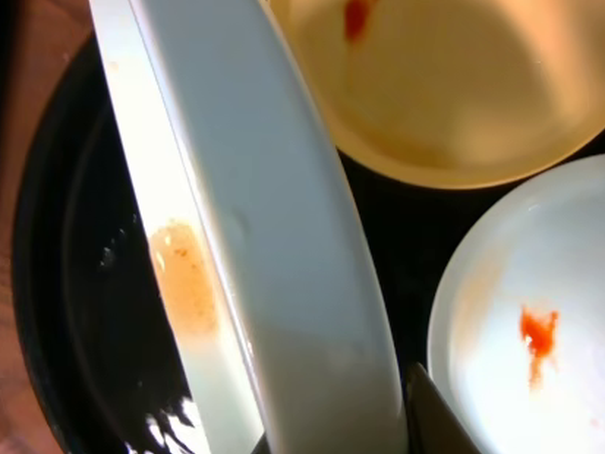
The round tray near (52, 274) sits twenty-seven centimetres from the camera.
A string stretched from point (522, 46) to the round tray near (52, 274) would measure twenty-seven centimetres.
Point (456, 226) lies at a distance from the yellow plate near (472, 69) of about eight centimetres.
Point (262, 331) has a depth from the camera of six centimetres.
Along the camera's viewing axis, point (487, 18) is twenty-three centimetres out.
